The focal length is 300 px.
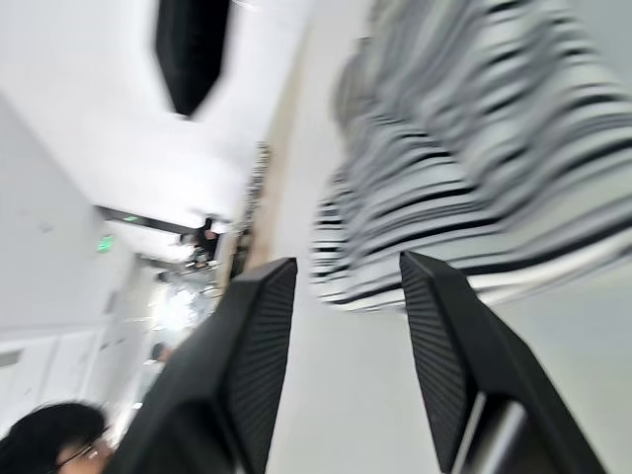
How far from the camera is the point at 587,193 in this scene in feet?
0.338

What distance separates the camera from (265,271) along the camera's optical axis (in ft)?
0.267

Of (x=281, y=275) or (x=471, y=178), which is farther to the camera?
(x=471, y=178)

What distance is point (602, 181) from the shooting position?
0.330 ft

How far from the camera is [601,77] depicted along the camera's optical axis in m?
0.114

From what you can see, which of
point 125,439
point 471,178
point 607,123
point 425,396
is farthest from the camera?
point 471,178

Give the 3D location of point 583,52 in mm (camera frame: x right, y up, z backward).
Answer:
(107, 84, -123)

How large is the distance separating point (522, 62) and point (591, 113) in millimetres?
47

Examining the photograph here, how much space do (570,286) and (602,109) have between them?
0.217 feet

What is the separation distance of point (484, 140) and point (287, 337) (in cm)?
13.0

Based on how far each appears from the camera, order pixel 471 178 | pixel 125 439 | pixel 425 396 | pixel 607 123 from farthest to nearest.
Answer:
pixel 471 178
pixel 607 123
pixel 425 396
pixel 125 439

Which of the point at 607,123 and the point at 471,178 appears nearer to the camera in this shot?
the point at 607,123

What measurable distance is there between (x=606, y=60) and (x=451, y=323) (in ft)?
0.467

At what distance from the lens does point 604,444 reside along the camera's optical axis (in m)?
0.095

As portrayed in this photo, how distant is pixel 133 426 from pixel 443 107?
19.5cm

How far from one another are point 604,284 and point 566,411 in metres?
0.086

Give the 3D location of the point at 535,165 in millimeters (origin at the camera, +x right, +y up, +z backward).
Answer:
(83, 35, -120)

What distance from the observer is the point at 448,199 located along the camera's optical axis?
5.86 inches

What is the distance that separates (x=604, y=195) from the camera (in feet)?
0.326

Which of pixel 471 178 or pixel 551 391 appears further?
pixel 471 178

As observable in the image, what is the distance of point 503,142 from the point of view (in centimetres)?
13.5

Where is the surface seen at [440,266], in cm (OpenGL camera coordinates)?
(3.0, -0.4, -7.8)

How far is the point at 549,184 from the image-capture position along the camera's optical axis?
11.3 cm
